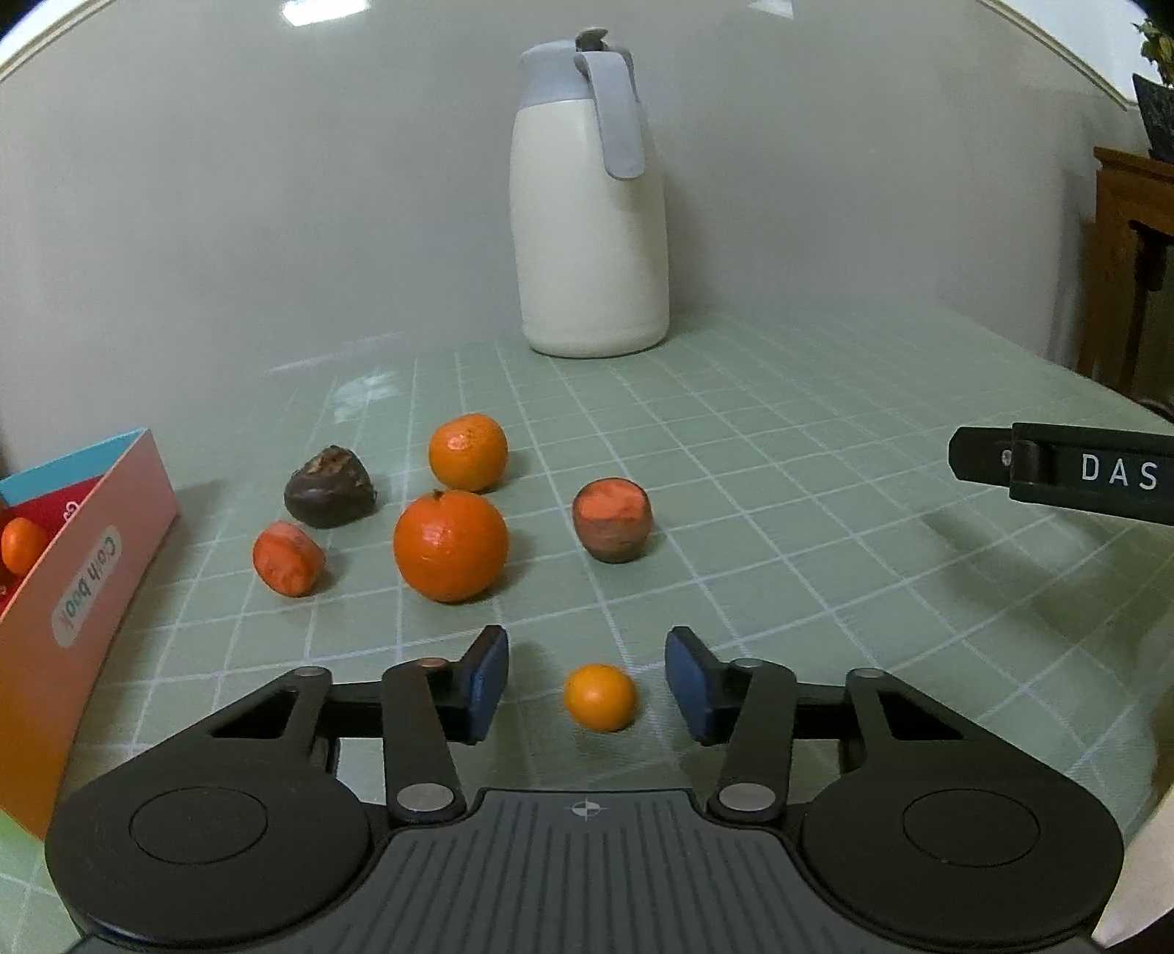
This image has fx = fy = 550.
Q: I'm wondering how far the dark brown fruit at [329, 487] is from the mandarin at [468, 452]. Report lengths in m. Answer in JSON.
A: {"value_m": 0.069}
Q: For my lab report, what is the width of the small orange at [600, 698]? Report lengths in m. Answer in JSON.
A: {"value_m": 0.021}
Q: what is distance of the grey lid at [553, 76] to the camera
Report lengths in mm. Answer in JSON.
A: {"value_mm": 309}
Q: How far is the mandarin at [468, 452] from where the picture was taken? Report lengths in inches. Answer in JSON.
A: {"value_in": 9.6}
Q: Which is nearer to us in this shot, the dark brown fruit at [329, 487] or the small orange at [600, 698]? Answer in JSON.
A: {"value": "small orange"}
